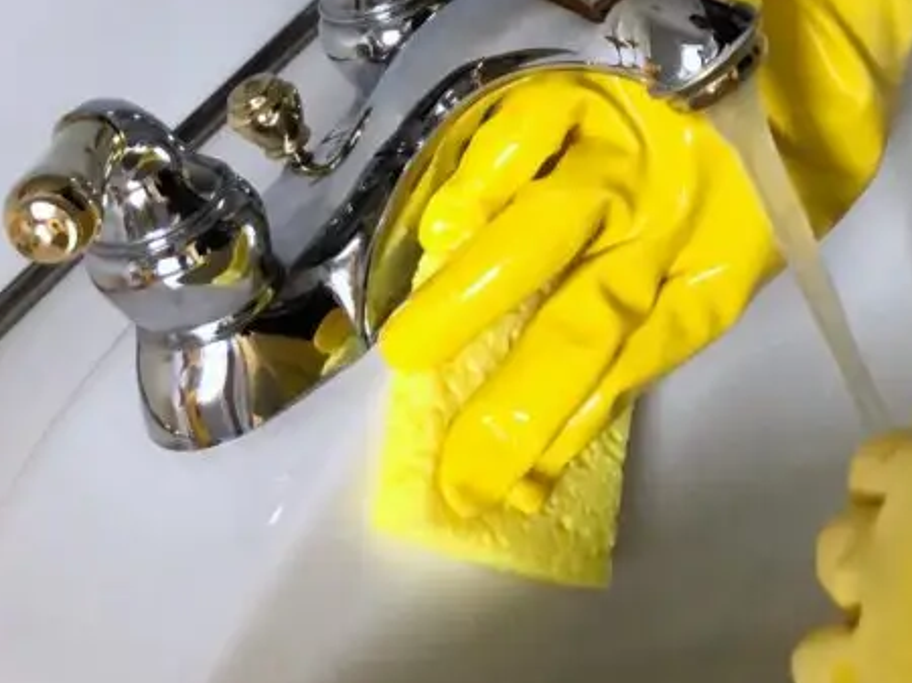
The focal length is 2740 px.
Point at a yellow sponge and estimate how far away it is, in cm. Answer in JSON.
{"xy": [503, 532], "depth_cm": 74.7}
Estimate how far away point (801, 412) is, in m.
0.823
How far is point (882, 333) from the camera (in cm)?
84.5
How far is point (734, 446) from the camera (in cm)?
81.8
